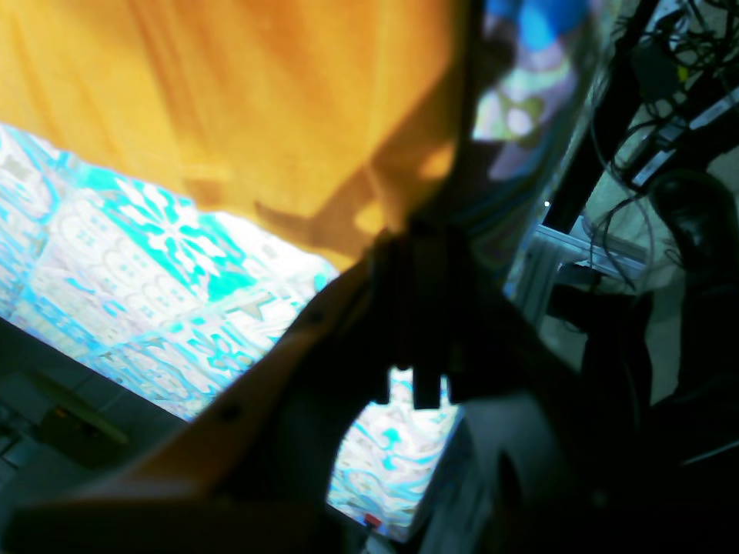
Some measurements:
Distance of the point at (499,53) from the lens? Roughly 88 millimetres.
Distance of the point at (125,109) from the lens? Roughly 165 millimetres.
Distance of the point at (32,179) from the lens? Roughly 262 millimetres.
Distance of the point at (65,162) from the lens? Roughly 226 millimetres.
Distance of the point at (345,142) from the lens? Roughly 117 millimetres.
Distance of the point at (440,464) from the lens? Roughly 286 millimetres.
